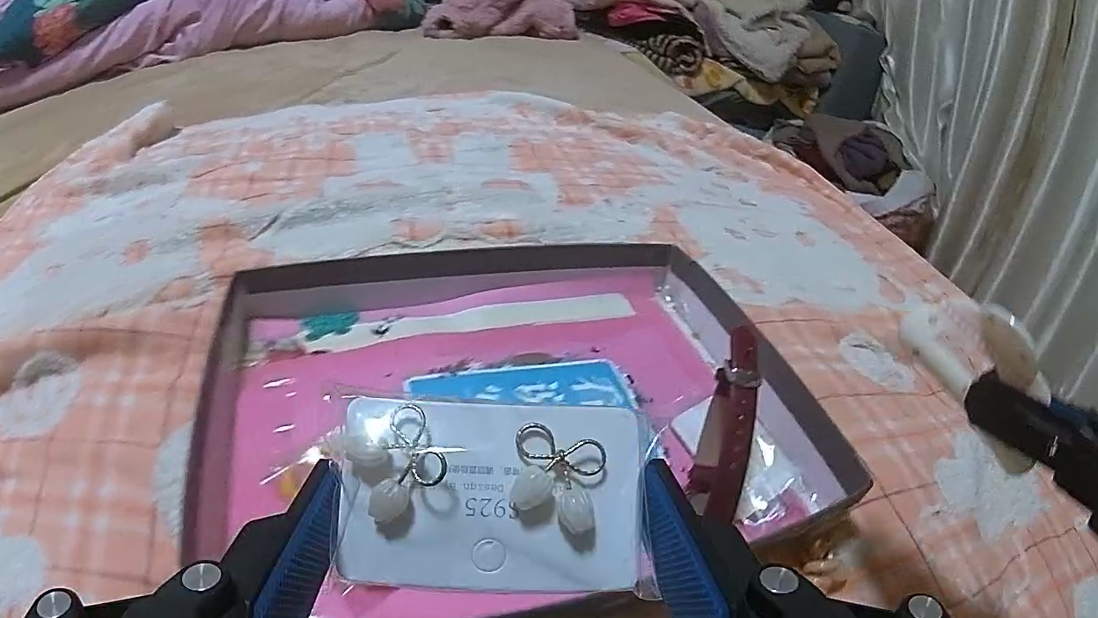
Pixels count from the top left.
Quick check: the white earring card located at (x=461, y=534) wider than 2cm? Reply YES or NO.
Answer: YES
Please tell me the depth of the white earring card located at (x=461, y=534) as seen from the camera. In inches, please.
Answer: Depth: 4in.
